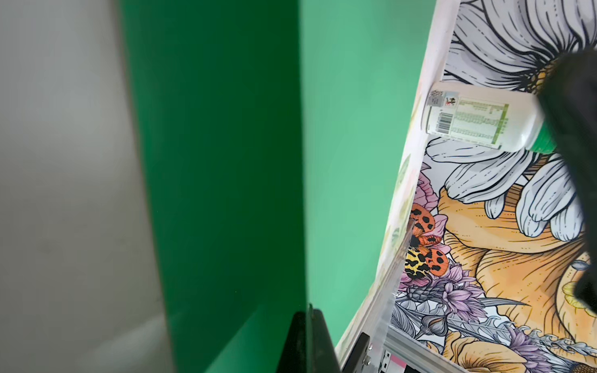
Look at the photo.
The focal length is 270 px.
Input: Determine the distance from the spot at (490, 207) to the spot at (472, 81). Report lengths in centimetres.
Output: roughly 17.4 cm
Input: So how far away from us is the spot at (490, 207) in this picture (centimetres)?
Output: roughly 38.7 cm
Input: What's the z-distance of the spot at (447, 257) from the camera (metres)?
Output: roughly 0.463 m
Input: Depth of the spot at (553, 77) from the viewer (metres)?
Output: roughly 0.071 m
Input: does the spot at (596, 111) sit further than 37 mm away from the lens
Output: yes
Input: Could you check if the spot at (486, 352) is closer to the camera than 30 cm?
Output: no
